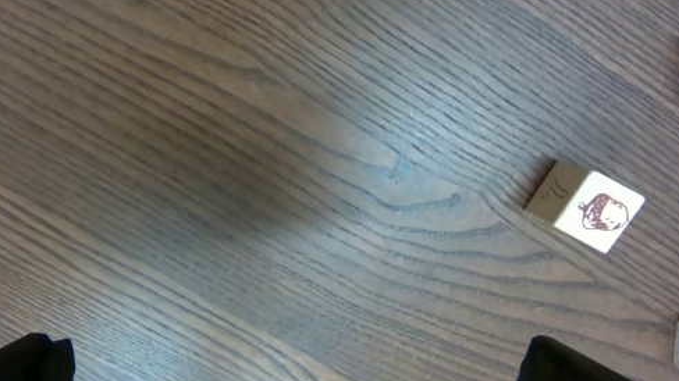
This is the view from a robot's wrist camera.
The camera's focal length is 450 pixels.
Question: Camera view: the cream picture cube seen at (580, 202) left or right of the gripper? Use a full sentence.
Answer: Measured against the claw, the cream picture cube seen at (580, 202) lies right.

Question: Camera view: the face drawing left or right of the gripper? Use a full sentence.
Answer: Measured against the claw, the face drawing lies right.

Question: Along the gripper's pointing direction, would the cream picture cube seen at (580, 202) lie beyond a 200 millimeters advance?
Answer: no

